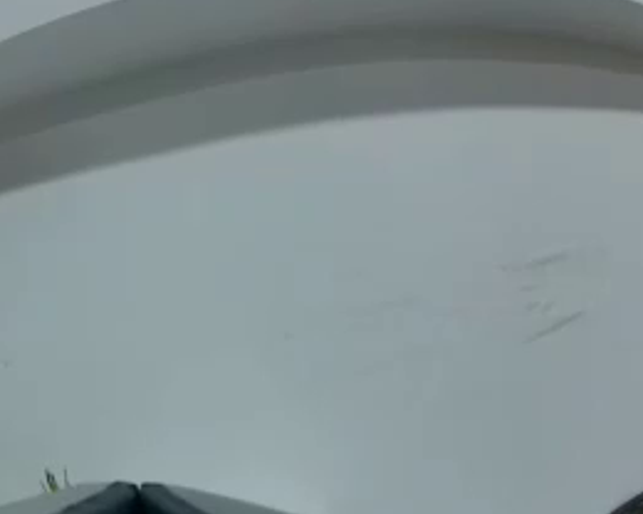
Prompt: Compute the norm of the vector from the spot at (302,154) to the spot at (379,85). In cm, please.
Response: It comes to 19.1 centimetres.

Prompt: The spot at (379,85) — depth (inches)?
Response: Its depth is about 25.5 inches.

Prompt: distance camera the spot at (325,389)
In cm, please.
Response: 54.2 centimetres, roughly.

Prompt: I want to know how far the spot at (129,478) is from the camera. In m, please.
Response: I'd estimate 0.444 metres.

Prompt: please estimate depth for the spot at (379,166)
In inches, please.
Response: I'd say 24.4 inches.

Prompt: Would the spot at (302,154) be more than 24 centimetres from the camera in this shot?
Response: Yes.

